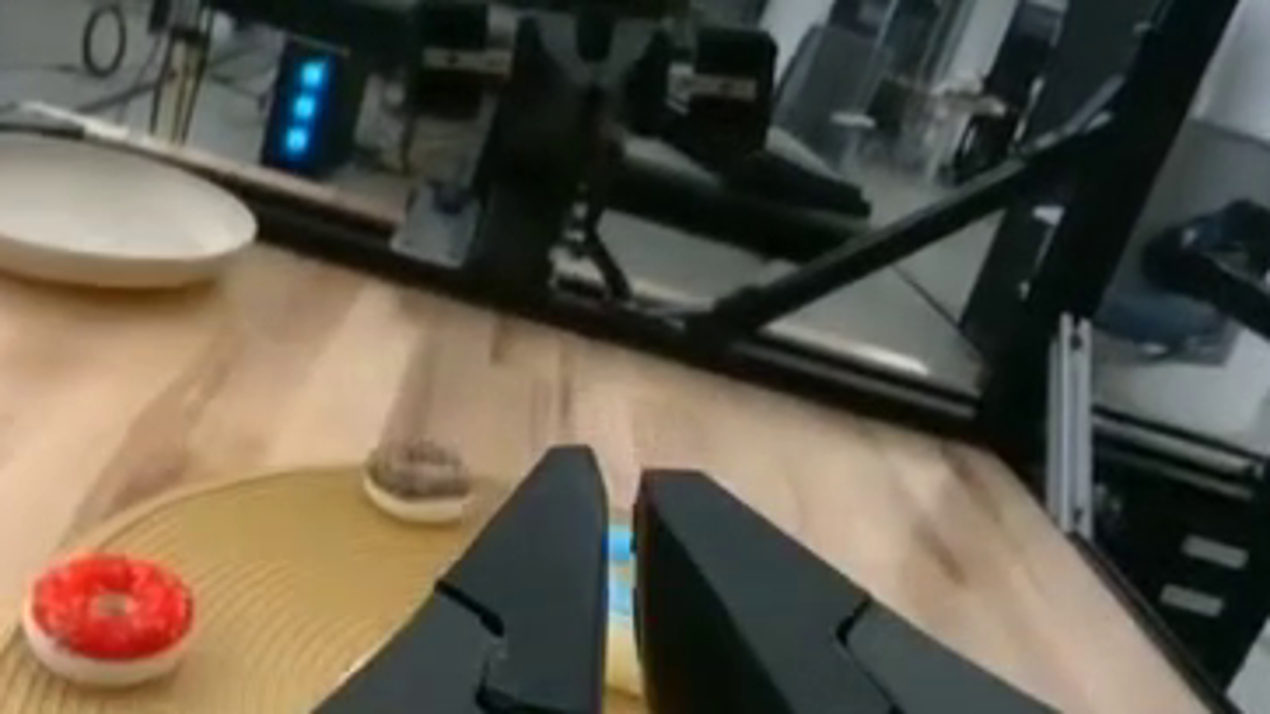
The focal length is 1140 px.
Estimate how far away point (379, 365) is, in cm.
59.6
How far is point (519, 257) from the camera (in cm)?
73.7
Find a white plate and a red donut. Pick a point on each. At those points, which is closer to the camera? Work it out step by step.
White plate: at (71, 211), depth ≈ 65.4 cm
Red donut: at (110, 603), depth ≈ 33.6 cm
Depths: 33.6 < 65.4
Closer to the camera: red donut
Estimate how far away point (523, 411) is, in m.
0.590
